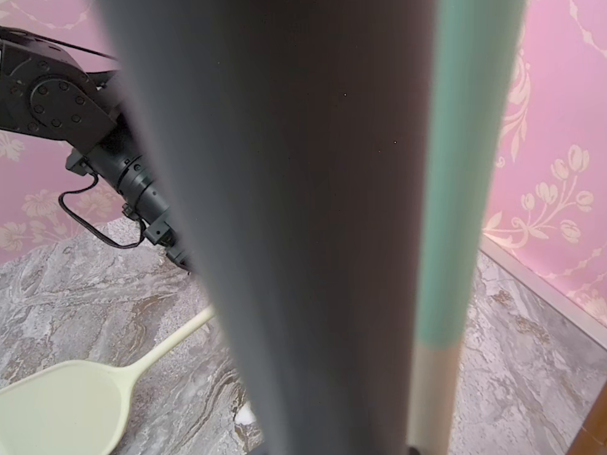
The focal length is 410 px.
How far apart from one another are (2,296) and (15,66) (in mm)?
344

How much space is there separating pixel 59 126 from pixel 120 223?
1.011ft

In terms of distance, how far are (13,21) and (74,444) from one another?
18.21 inches

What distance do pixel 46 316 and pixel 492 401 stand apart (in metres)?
0.499

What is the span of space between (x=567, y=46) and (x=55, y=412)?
546 mm

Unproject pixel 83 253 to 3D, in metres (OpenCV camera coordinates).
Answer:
(-0.292, 0.034, 0.596)

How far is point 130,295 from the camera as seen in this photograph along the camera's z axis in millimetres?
523

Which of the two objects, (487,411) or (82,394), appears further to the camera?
(82,394)

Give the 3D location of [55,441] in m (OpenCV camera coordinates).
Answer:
(-0.214, 0.176, 0.386)

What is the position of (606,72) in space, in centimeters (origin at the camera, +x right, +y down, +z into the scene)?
(24.5, -11.7, 31.2)

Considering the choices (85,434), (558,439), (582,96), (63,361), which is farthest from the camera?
(63,361)

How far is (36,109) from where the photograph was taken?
0.333 meters

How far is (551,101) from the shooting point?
36.6cm

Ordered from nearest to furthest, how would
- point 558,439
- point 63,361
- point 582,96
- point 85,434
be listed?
point 558,439
point 582,96
point 85,434
point 63,361

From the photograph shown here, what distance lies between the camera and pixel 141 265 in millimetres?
560

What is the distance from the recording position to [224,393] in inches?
15.90

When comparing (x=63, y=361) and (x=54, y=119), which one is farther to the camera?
(x=63, y=361)

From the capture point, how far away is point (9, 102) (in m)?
0.324

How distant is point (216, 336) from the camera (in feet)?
1.492

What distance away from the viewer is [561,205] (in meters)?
0.396

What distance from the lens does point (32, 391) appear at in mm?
415

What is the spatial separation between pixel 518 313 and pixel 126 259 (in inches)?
19.13

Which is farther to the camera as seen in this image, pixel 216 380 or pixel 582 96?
pixel 216 380
